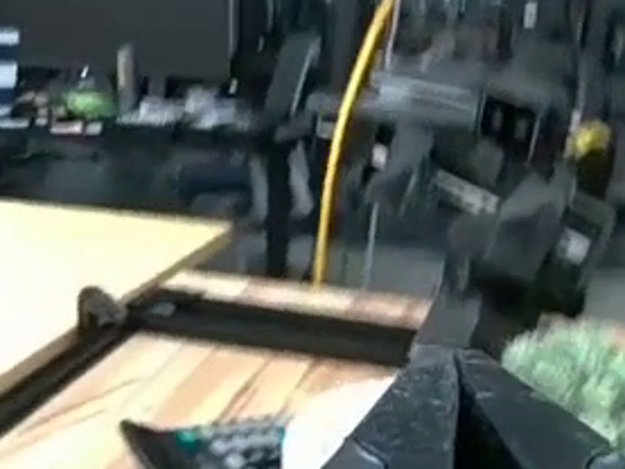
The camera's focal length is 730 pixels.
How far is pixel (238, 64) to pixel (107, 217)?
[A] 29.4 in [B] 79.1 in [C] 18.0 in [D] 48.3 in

[B]

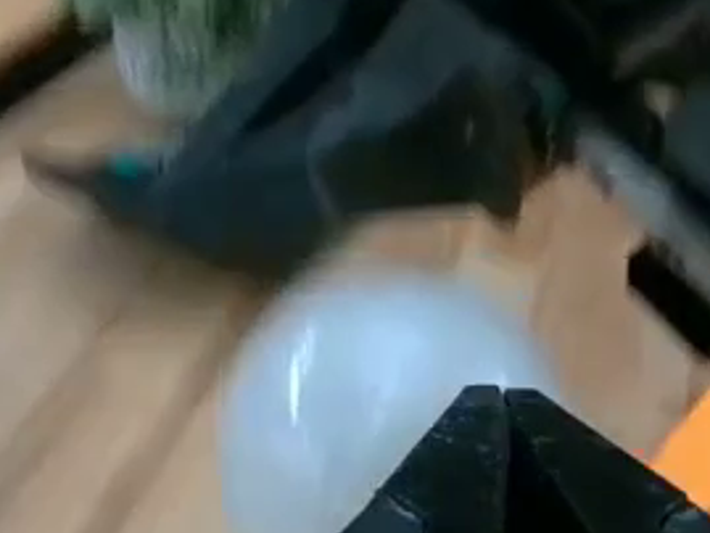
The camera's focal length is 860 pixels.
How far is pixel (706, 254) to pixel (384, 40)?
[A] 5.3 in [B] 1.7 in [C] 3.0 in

[C]

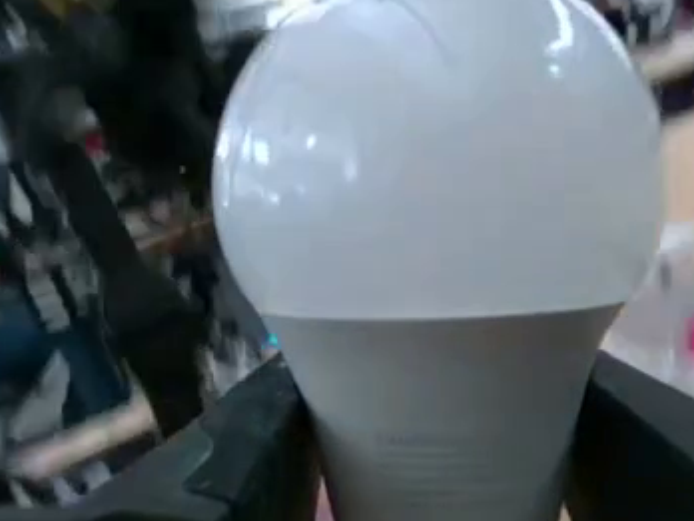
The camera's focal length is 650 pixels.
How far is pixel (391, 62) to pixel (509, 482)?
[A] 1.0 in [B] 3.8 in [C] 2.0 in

[C]

